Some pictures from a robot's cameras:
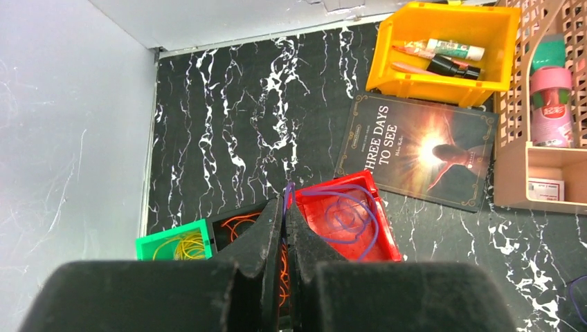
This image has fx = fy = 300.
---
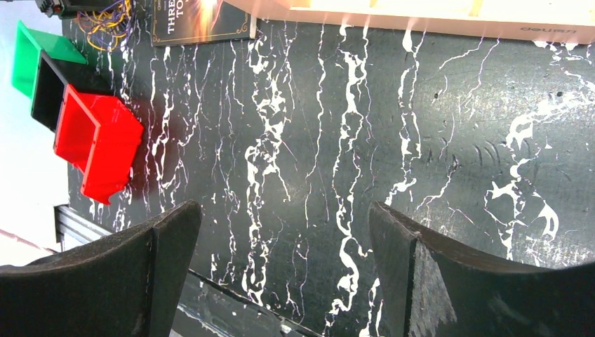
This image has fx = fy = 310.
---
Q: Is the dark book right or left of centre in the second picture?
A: left
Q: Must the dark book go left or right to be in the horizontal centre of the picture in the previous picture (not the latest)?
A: left
